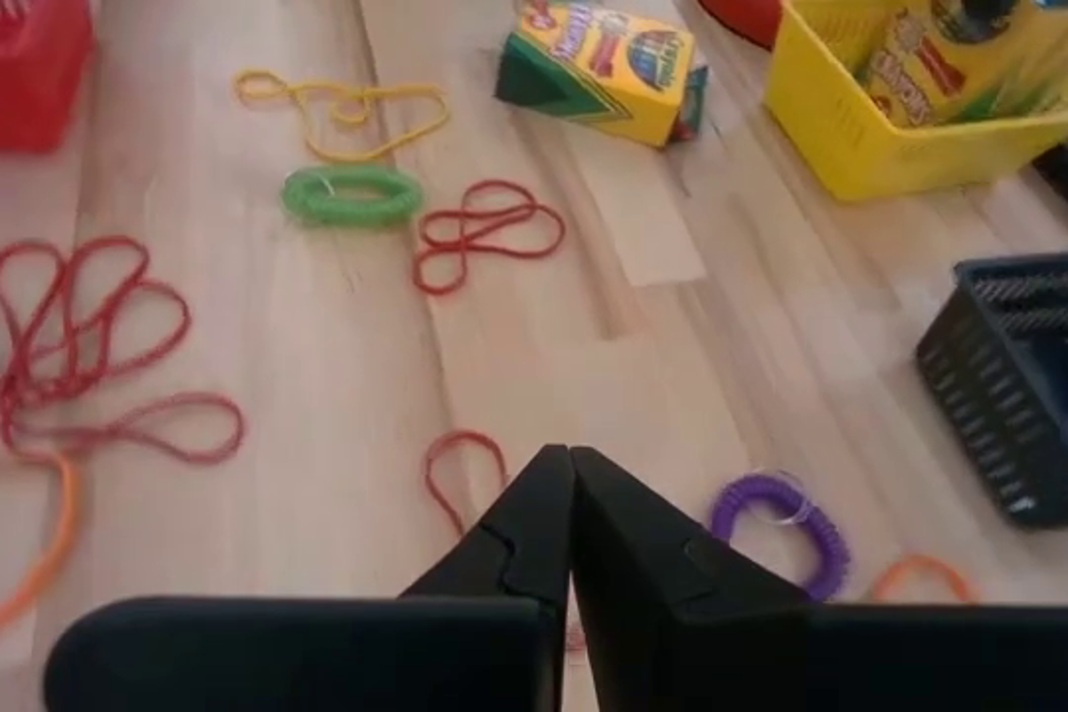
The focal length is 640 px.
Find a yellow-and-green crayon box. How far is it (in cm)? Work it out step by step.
Pixel: (598, 68)
Edges: (506, 40), (702, 96)
Size in the image = √((702 - 506)² + (96 - 40)²) = 204 px
True size ≈ 11.3 cm
Distance from the camera = focal length · true size / size in the image = 640 · 11.3 / 204 = 35.5 cm
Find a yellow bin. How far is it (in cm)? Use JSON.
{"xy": [875, 159], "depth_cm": 31.3}
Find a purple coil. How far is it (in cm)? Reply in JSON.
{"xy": [756, 487], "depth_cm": 24.5}
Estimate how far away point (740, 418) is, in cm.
26.8
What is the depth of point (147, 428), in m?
0.227
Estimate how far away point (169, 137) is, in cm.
30.0
